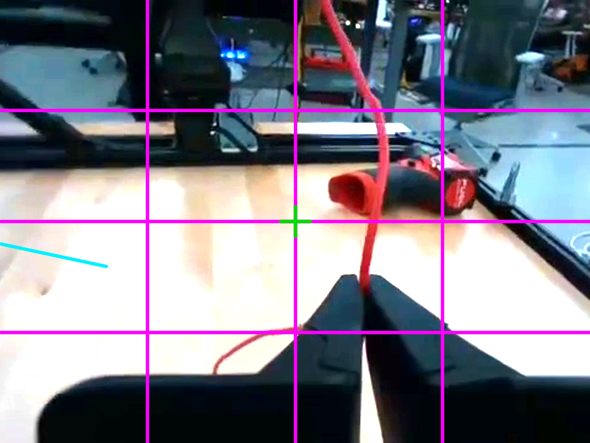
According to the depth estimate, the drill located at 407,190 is 465 millimetres from the camera.
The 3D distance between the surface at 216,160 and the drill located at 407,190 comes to 260 millimetres.
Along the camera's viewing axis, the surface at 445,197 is 456 millimetres out.
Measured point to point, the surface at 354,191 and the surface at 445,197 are 107 millimetres apart.
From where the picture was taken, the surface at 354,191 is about 465 millimetres away.
